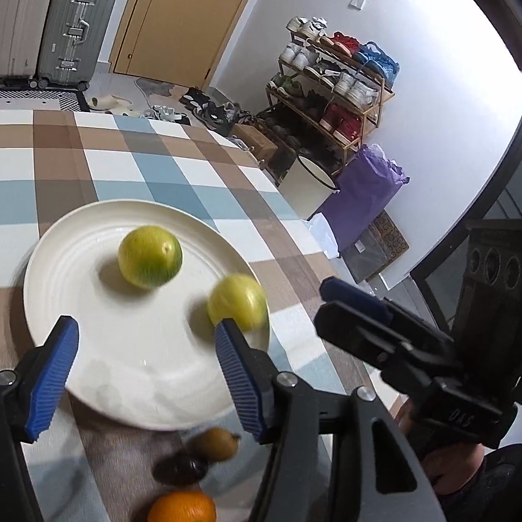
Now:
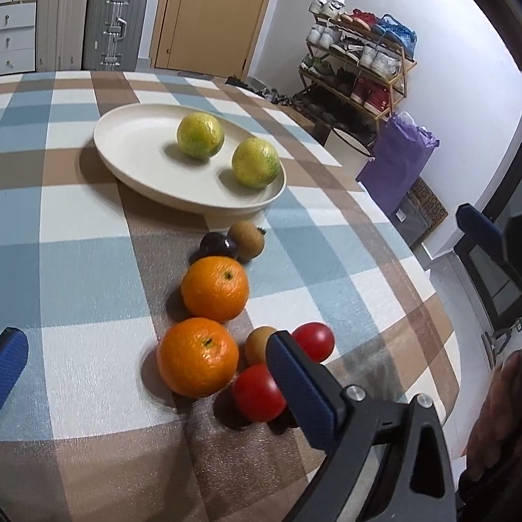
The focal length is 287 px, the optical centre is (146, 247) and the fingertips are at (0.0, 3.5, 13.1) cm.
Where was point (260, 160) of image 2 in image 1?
[246, 315]
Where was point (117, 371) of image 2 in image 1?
out of view
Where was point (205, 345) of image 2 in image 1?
out of view
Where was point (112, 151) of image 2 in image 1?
[50, 301]
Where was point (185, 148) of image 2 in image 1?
[132, 275]
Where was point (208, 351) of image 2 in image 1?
out of view
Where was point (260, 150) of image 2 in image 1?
[248, 297]
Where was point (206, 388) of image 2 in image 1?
out of view
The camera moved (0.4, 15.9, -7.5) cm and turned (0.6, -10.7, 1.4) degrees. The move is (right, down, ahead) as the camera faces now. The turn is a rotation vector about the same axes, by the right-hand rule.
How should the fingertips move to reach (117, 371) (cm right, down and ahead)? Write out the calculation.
Same point in image 1: out of view, so can't triangulate
Estimated depth: about 17.1 cm
Right of the camera: about -1.9 cm
Down from the camera: about 8.0 cm
From the fingertips = (right, down, depth) - fingertips = (-1.9, 8.0, 17.1) - (0.0, 3.5, 13.1) = (-1.9, 4.5, 4.0) cm
Between the fingers? no
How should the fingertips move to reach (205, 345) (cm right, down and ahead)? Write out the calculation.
Same point in image 1: out of view, so can't triangulate
Estimated depth: about 15.1 cm
Right of the camera: about 3.3 cm
Down from the camera: about 5.5 cm
From the fingertips = (right, down, depth) - fingertips = (3.3, 5.5, 15.1) - (0.0, 3.5, 13.1) = (3.3, 2.0, 2.0) cm
Between the fingers? no
